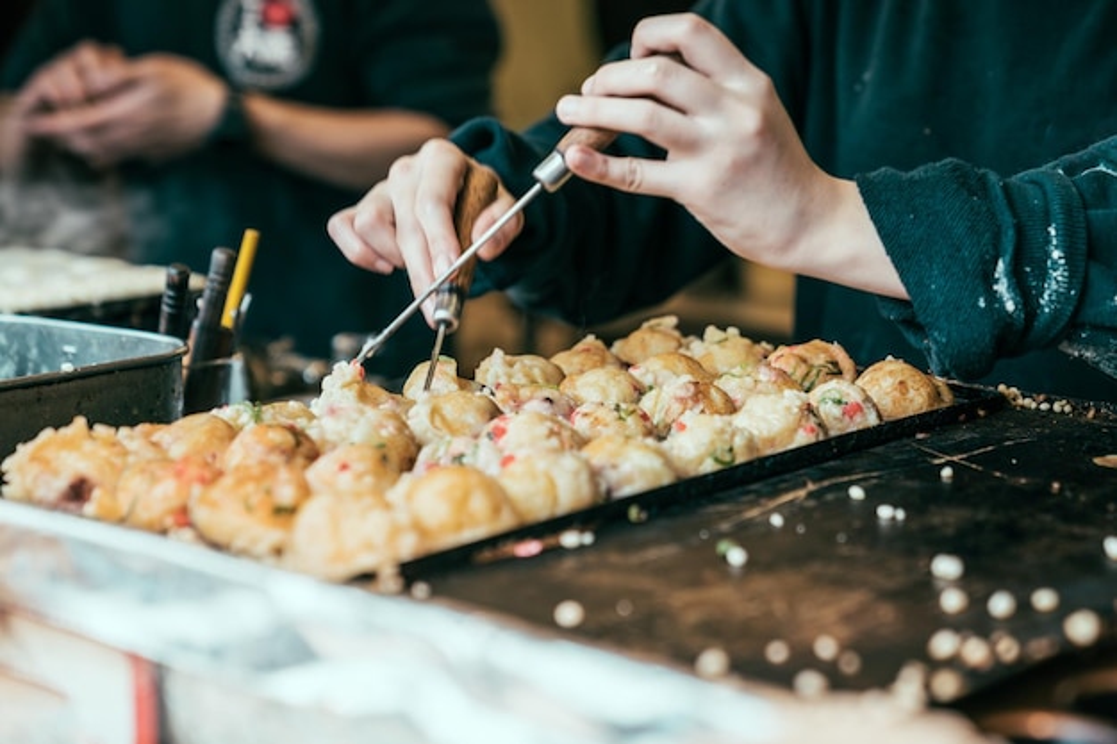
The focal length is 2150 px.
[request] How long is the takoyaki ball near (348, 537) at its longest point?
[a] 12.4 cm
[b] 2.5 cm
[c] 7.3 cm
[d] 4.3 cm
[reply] d
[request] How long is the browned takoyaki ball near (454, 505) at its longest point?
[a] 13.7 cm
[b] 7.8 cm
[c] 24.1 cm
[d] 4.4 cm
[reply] d
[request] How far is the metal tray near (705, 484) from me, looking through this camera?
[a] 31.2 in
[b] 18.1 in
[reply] a
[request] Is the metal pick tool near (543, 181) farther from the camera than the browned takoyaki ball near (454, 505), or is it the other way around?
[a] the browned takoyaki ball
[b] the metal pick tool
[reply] b
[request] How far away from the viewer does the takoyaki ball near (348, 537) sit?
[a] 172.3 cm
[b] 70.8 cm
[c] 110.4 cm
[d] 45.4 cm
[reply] b
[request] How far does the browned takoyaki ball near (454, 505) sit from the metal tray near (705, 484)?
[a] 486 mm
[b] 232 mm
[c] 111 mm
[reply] c
